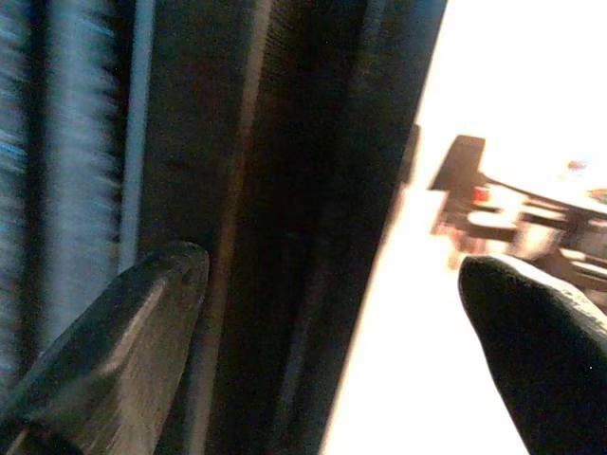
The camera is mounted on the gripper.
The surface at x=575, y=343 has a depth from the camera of 6.4 centimetres.
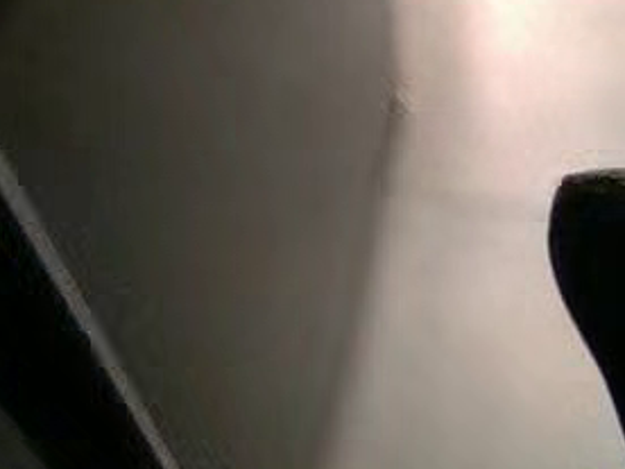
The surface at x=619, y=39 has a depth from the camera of 97.5 centimetres.
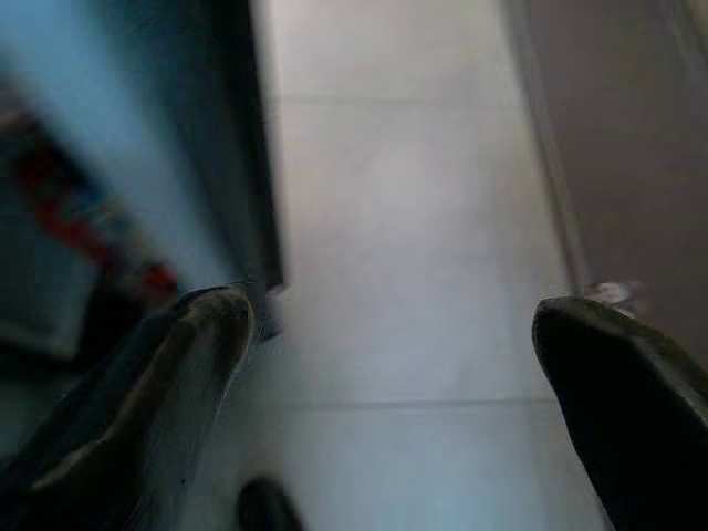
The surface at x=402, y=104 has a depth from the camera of 89.2 centimetres.
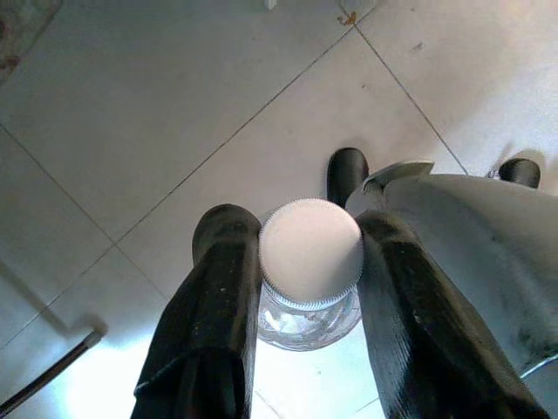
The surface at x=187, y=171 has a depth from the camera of 64.7 centimetres.
